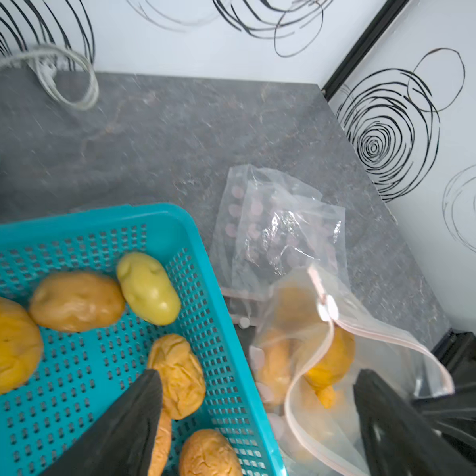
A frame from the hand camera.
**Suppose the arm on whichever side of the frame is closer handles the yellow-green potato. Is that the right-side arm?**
no

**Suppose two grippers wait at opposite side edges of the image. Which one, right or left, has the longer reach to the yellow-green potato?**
right

